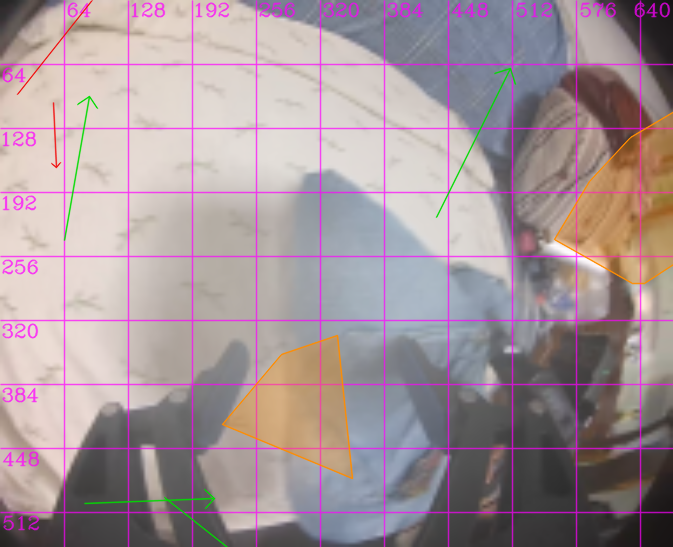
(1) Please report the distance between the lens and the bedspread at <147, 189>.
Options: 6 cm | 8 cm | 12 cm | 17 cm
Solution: 12 cm
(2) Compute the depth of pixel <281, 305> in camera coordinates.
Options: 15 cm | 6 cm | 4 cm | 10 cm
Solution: 15 cm
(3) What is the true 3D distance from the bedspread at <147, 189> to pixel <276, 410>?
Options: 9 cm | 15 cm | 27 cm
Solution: 15 cm
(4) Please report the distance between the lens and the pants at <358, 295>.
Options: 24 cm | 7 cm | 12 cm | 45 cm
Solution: 12 cm
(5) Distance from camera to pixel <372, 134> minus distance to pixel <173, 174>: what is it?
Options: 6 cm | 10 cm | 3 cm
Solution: 10 cm
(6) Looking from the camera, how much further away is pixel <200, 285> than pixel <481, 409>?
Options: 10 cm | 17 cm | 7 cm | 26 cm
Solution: 7 cm
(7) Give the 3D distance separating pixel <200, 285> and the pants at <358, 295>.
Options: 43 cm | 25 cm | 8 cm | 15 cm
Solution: 8 cm
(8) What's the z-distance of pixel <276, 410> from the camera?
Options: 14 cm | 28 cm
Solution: 14 cm
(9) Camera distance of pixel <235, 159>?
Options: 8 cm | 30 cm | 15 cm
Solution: 15 cm
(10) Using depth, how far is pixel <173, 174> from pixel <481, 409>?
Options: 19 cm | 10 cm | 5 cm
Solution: 19 cm
